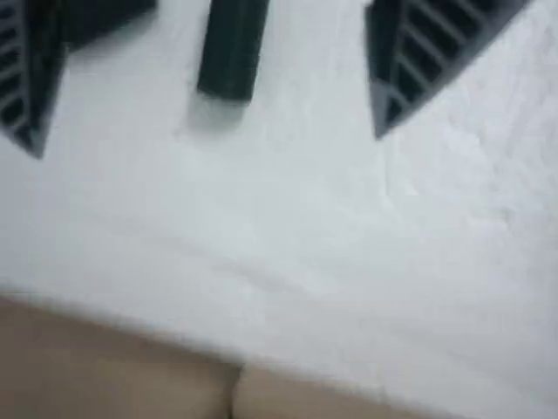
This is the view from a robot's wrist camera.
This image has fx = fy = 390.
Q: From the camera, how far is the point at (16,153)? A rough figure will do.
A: 30 centimeters
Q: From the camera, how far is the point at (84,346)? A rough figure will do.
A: 28 centimeters
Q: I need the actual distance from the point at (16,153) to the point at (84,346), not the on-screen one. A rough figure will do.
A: 15 centimeters
